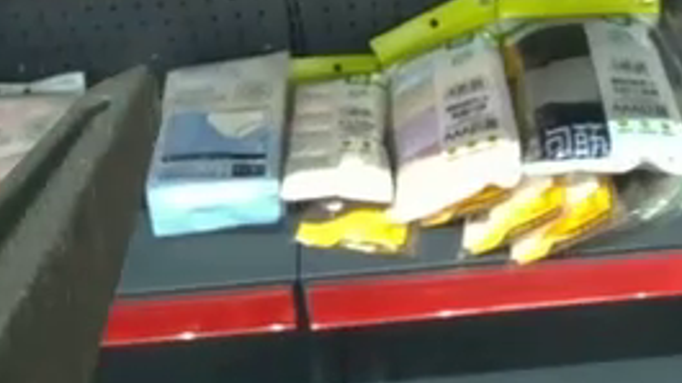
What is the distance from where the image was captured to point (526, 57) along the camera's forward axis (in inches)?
29.40

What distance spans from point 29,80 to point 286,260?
37.6 cm

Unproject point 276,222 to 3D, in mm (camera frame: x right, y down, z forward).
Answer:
(-57, 27, 770)

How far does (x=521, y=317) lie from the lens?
1111 millimetres

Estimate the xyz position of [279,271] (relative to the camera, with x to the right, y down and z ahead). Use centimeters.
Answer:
(-5.3, 6.9, 74.7)

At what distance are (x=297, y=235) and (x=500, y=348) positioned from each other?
1.454 feet

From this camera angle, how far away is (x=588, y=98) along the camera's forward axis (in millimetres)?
686

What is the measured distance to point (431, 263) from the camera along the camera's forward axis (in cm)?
72.4

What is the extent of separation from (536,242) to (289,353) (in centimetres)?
51.2

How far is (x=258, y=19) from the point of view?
0.863 meters

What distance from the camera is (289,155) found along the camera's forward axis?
2.538ft

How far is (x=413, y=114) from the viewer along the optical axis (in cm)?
77.9

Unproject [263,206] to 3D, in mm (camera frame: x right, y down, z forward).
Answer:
(-67, 13, 757)

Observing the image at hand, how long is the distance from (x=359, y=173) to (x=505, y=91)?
149mm

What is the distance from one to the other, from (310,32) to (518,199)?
12.27 inches

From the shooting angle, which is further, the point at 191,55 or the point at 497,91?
the point at 191,55

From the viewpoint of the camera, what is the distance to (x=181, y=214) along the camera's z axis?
0.765 meters

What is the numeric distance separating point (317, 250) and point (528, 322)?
45.4 centimetres

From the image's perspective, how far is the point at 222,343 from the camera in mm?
1136
